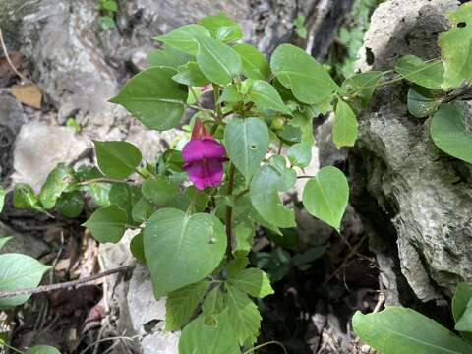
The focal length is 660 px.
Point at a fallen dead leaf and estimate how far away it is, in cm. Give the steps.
Location: (28, 94)
Edge pixels: (11, 87), (40, 100)
Size in the image = sqrt((40 - 11)^2 + (100 - 87)^2) = 32 px
Real size ≈ 4.6 cm
Depth = focal length * real size / size in the image = 660 * 4.6 / 32 = 94.9 cm
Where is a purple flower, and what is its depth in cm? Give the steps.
Location: (204, 158)
Edge pixels: (198, 119), (207, 186)
Size in the image = sqrt((207 - 198)^2 + (186 - 119)^2) = 68 px
Real size ≈ 5.5 cm
Depth = focal length * real size / size in the image = 660 * 5.5 / 68 = 53.4 cm
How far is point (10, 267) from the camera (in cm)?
62.5
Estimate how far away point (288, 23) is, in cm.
109.8
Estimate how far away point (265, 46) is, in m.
1.050
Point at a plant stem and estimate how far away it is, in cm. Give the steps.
Location: (229, 212)
Edge pixels: (228, 258), (231, 163)
Size in the image = sqrt((231 - 228)^2 + (258 - 163)^2) = 95 px
Real size ≈ 8.5 cm
Depth = focal length * real size / size in the image = 660 * 8.5 / 95 = 59.1 cm
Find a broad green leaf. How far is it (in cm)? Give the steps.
Location: (182, 248)
Edge pixels: (151, 277), (214, 216)
Size in the image = sqrt((214 - 151)^2 + (277 - 216)^2) = 88 px
Real size ≈ 6.6 cm
Depth = focal length * real size / size in the image = 660 * 6.6 / 88 = 49.5 cm
